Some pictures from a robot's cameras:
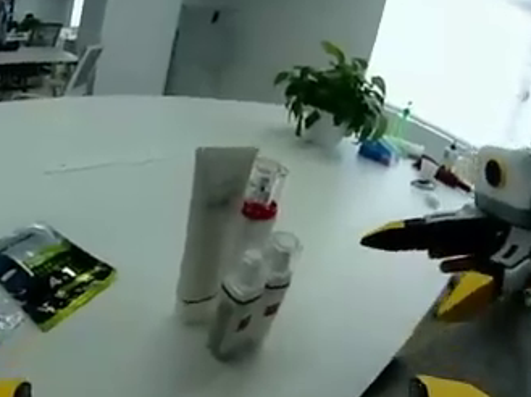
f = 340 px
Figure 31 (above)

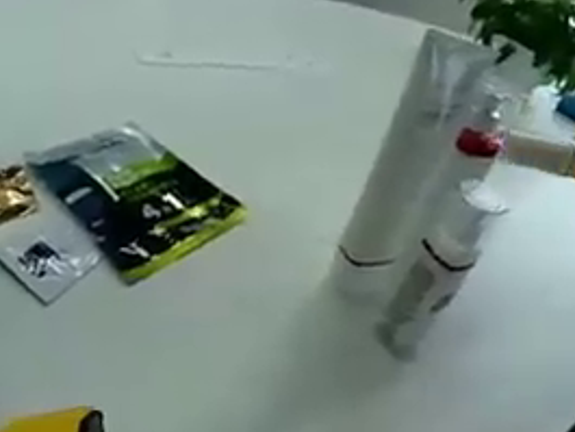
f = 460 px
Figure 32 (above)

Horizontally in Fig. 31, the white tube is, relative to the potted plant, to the left.
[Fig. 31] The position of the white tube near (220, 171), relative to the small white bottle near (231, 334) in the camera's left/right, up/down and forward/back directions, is 1.0 centimetres left, 13.8 centimetres up and 3.0 centimetres back.
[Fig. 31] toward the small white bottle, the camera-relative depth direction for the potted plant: closer
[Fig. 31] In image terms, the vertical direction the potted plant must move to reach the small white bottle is down.
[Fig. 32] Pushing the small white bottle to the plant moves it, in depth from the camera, farther
